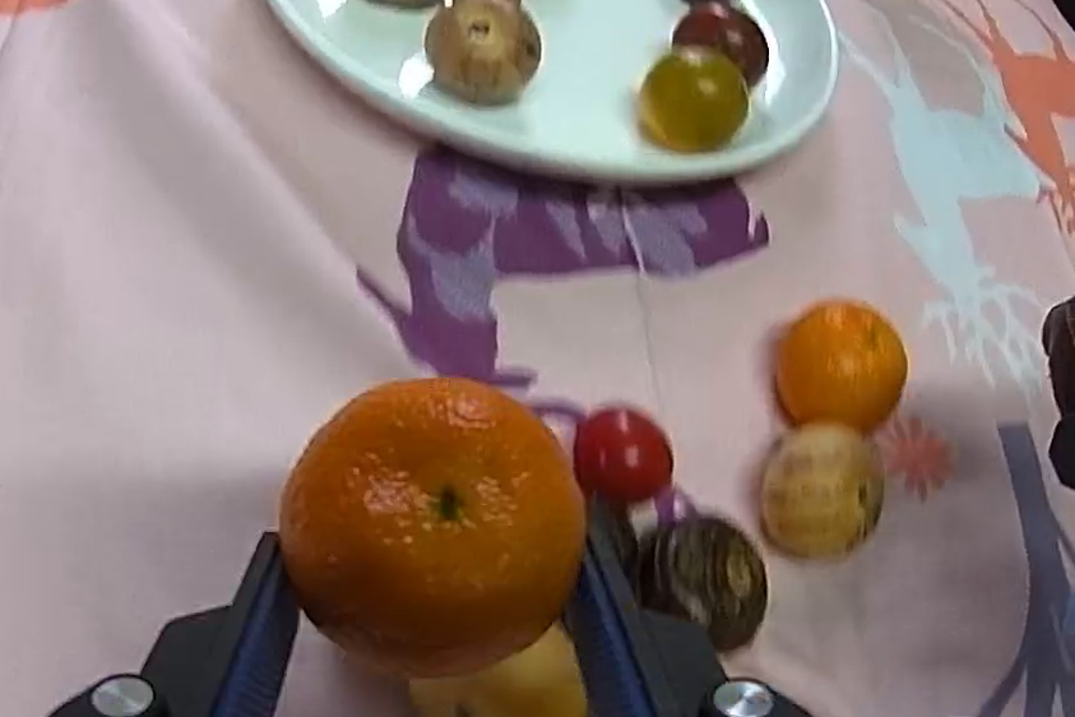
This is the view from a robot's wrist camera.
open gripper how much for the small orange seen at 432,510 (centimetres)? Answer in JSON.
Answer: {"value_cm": 4.2}
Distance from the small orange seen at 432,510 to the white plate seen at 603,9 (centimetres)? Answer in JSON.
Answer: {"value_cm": 29.2}
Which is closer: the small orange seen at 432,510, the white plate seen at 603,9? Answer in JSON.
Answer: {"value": "small orange"}
